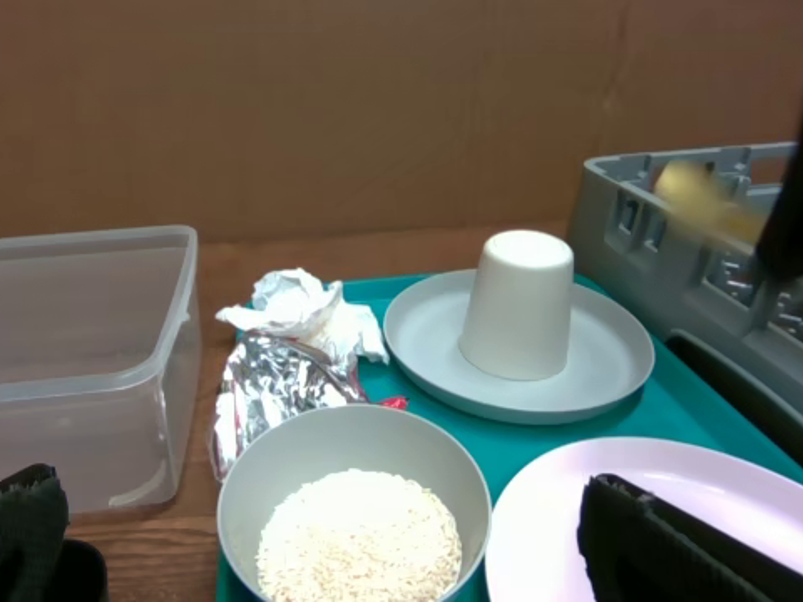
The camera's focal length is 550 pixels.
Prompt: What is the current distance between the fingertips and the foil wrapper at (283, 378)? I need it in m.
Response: 0.231 m.

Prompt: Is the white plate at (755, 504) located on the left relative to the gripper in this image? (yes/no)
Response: No.

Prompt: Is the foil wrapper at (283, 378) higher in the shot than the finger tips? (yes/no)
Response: Yes.

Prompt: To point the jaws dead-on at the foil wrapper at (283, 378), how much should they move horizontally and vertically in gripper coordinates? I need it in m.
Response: Left 0.025 m, down 0.111 m.

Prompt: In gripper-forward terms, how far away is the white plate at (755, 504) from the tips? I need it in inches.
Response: 5.1 in.

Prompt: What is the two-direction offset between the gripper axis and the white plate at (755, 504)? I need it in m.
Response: Right 0.218 m, down 0.139 m.

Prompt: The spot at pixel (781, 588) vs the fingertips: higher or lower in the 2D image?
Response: Lower.

